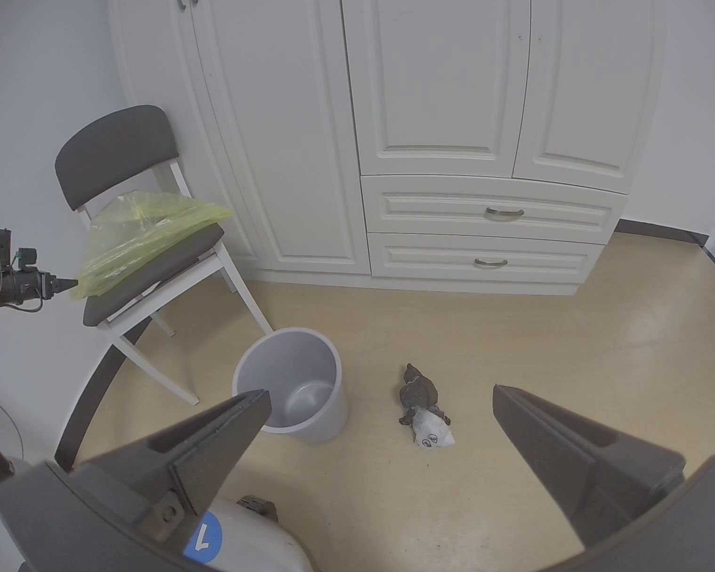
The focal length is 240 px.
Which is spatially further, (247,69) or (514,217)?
(514,217)

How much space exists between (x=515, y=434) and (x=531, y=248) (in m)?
0.769

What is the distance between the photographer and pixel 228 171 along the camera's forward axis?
0.670 metres

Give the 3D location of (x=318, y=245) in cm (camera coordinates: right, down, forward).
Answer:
(-13.3, -13.8, 82.1)

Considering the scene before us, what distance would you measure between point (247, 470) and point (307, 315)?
53.0cm

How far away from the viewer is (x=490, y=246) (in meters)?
0.676

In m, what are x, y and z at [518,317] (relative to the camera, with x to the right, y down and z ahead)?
(0.556, 0.116, 0.742)

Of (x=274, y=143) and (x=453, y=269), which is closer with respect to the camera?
(x=274, y=143)

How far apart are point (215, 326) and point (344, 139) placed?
2.698 ft

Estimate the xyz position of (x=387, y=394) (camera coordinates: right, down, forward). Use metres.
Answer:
(0.080, 0.300, 0.642)

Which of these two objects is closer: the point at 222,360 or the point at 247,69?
the point at 247,69

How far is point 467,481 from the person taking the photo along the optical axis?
1.471 feet

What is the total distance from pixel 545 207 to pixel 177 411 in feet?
4.193

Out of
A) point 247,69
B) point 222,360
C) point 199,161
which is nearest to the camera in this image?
point 247,69

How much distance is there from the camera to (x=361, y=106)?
1.579 feet

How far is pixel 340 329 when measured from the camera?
823mm

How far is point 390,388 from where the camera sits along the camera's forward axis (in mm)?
653

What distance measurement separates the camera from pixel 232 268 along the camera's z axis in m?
0.588

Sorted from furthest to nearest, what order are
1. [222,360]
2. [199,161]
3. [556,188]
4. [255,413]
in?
1. [222,360]
2. [199,161]
3. [556,188]
4. [255,413]

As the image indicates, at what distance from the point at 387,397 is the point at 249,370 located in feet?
1.189

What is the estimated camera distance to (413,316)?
820 mm

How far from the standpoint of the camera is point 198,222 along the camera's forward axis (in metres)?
0.505

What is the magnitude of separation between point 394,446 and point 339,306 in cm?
50.1
